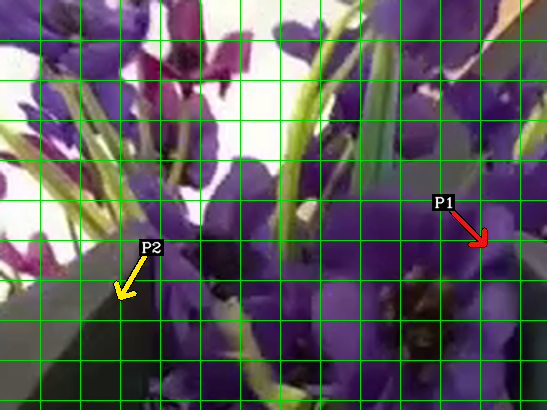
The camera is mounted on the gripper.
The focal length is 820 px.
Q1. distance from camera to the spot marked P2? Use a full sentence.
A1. The z-distance from the camera to the spot marked P2 is 8.7 cm.

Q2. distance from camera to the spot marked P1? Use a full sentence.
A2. From the lens, the spot marked P1 is about 10.3 cm away.

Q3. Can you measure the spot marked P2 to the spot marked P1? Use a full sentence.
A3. As the crow flies, the spot marked P2 to the spot marked P1 is 4.6 cm.

